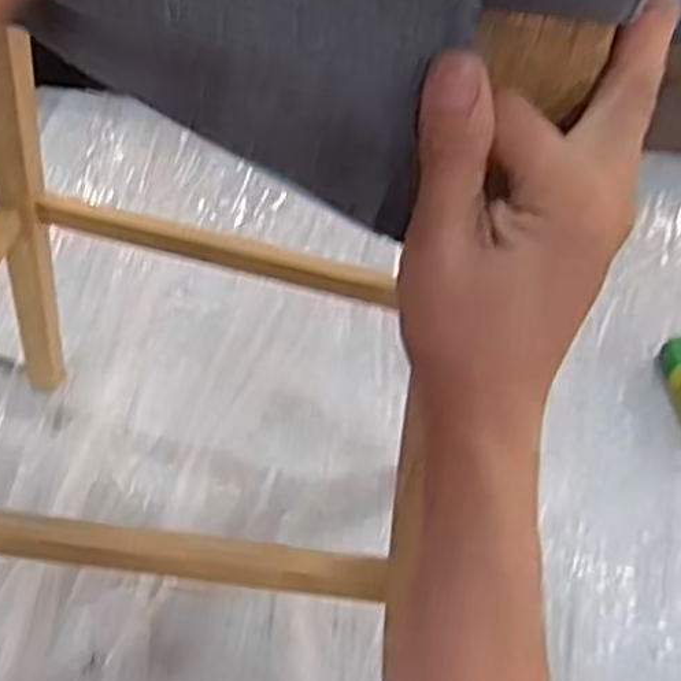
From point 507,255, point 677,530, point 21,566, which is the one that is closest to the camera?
point 507,255

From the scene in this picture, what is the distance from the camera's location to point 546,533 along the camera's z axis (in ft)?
2.958

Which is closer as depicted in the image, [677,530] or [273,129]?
[273,129]

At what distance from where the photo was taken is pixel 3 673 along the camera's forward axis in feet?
2.570

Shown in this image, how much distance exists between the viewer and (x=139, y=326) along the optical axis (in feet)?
3.313

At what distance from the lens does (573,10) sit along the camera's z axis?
1.048 feet

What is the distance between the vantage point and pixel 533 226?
302 mm

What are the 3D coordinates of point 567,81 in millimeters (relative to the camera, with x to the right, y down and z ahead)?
(78, -90, 334)

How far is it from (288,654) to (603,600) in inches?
11.60

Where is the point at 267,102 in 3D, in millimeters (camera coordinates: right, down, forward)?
(-26, -83, 320)

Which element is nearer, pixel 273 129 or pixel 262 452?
pixel 273 129

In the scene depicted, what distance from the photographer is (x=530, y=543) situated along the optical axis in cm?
32.0

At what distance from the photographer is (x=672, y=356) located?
1009mm

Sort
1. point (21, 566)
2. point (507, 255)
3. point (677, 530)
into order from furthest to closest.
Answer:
point (677, 530), point (21, 566), point (507, 255)

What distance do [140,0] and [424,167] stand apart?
0.355ft

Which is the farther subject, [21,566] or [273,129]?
[21,566]

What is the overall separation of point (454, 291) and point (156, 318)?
753 millimetres

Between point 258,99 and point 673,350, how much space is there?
0.792 meters

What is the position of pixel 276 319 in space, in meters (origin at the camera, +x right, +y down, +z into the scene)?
(-0.075, -0.023, 1.033)

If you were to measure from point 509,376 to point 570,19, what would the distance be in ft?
0.398

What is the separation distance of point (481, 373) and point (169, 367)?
2.332ft

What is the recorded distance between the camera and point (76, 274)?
3.474 feet

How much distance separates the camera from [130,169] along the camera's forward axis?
1155mm
